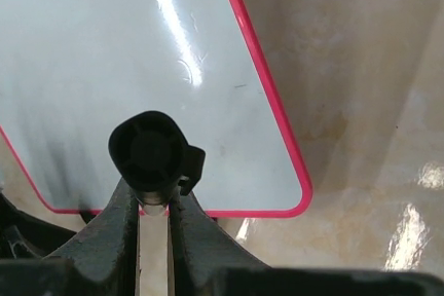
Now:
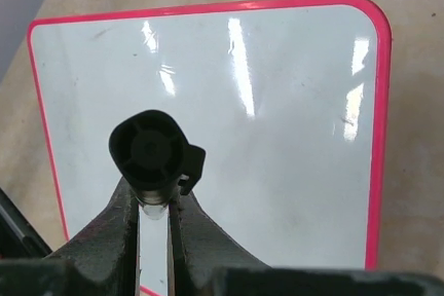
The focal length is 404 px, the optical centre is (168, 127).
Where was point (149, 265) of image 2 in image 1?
hidden
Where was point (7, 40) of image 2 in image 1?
out of view
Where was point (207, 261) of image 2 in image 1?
on the gripper
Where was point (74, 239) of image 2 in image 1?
on the gripper
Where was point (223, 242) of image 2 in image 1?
on the gripper
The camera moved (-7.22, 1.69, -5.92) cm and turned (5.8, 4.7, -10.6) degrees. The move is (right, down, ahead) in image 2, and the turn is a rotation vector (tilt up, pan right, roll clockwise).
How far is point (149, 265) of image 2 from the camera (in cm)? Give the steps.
Match in image 1: hidden, so can't triangulate
Estimated depth ≈ 39.9 cm
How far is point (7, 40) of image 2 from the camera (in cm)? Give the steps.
Match in image 1: out of view, so can't triangulate
Estimated depth ≈ 84.4 cm
